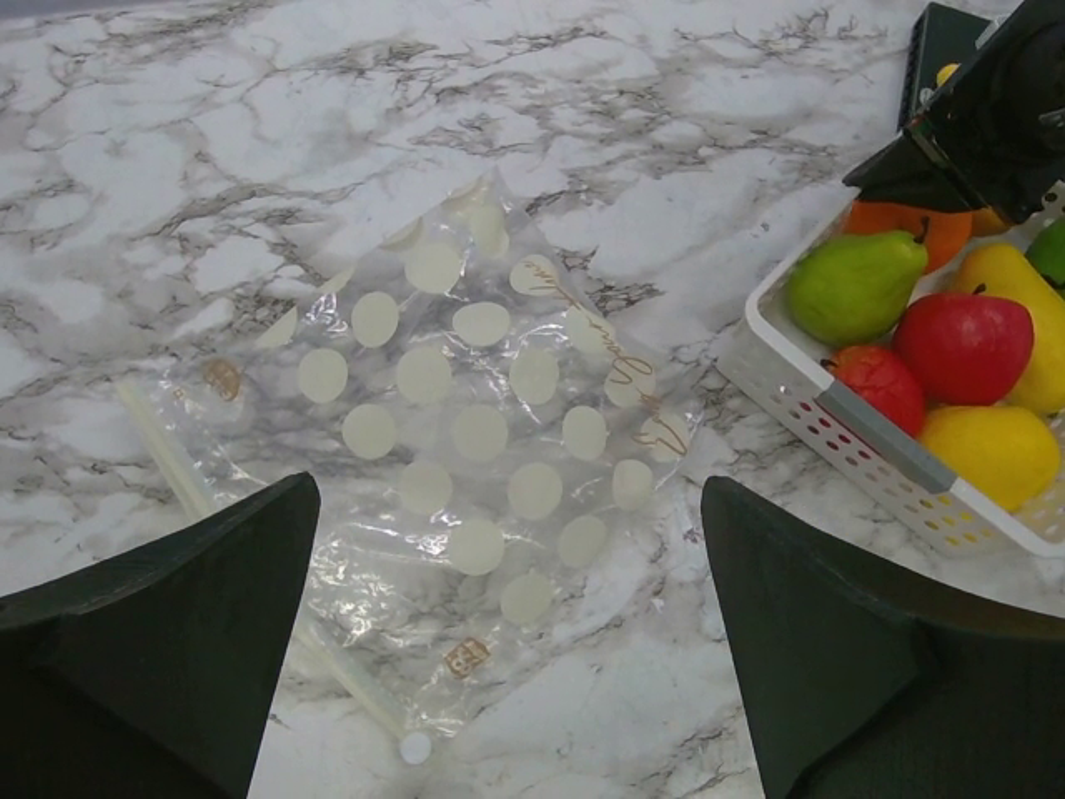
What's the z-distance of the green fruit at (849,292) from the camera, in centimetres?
39.3 centimetres from the camera.
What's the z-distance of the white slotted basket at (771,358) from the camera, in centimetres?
36.4 centimetres from the camera.
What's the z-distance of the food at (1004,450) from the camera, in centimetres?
35.6 centimetres from the camera.
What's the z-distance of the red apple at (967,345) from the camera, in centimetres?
36.8 centimetres from the camera.
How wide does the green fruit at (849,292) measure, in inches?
2.6 inches, roughly.
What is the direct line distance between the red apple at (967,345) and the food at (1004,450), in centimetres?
They're about 6.1 centimetres apart.
